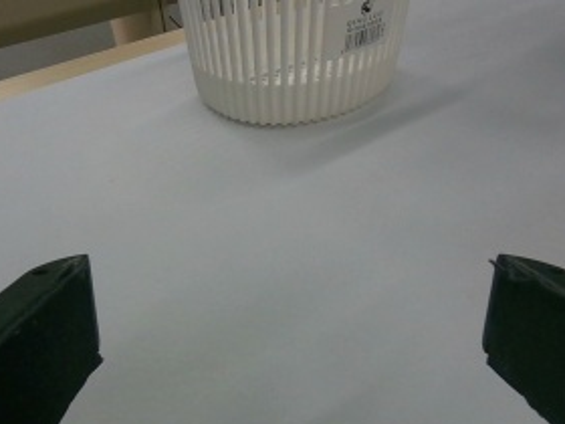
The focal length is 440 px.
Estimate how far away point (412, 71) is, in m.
0.349
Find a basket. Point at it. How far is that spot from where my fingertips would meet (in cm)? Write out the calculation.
Where the fingertips would meet: at (293, 271), depth: about 11.4 cm
Basket: at (293, 61), depth: about 26.3 cm
Forward = object depth - fingertip depth = 26.3 - 11.4 = 14.9 cm
Right of the fingertips: about 1.3 cm
Down from the fingertips: about -11.6 cm
Total distance = sqrt(forward^2 + right^2 + down^2) = sqrt(14.9^2 + 1.3^2 + (-11.6)^2) = 18.9 cm
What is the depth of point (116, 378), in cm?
17.1
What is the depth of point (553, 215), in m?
0.225
